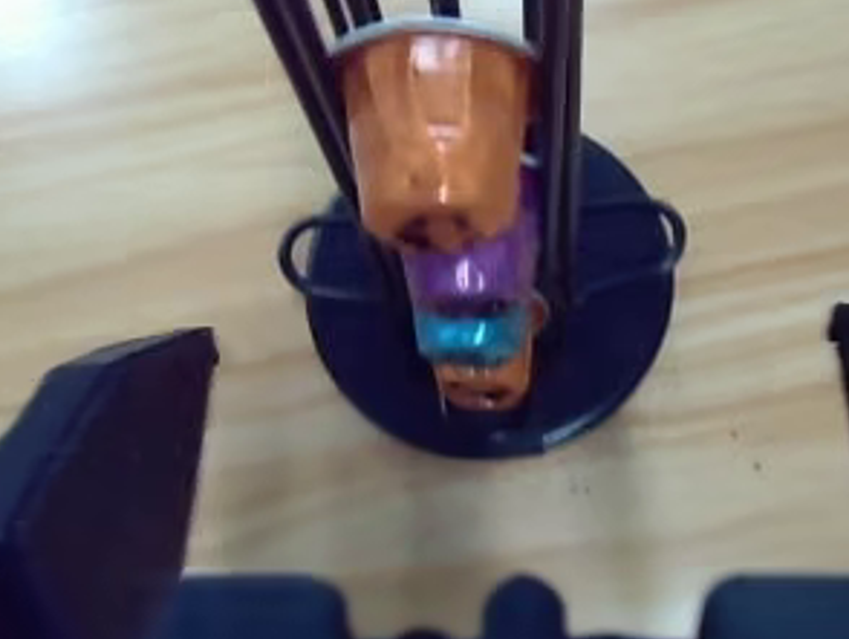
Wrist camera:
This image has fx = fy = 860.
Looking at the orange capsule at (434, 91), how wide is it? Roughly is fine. 26 mm
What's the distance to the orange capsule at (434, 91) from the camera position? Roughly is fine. 122 mm
